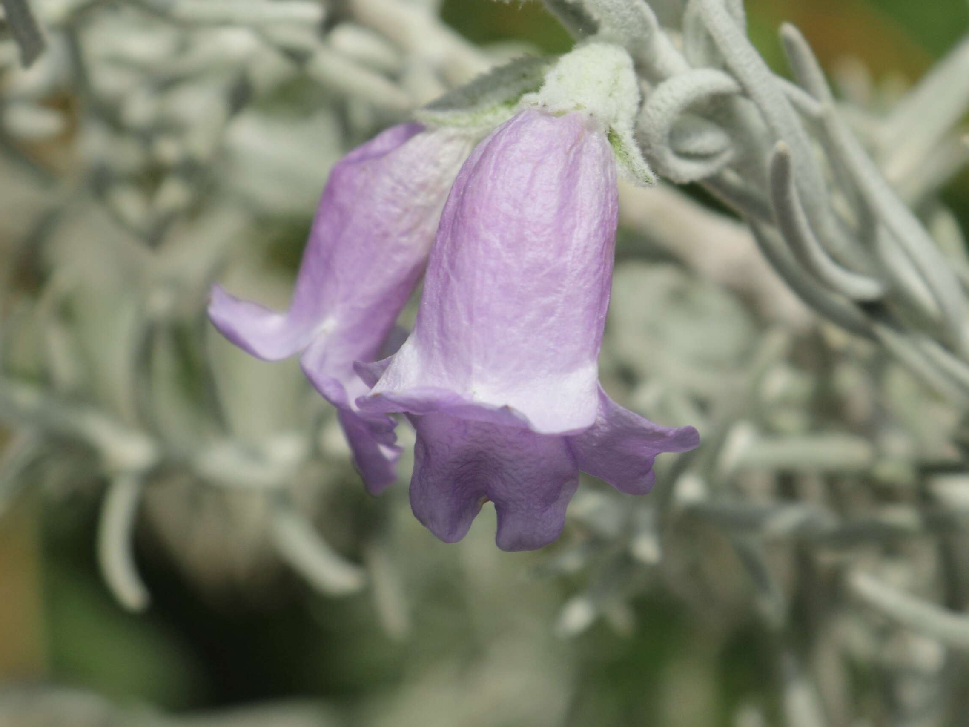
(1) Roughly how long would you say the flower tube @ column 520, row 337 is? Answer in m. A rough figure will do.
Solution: It's about 0.02 m long.
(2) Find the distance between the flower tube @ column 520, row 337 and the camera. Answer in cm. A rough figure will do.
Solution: The camera is 11 cm from the flower tube @ column 520, row 337.
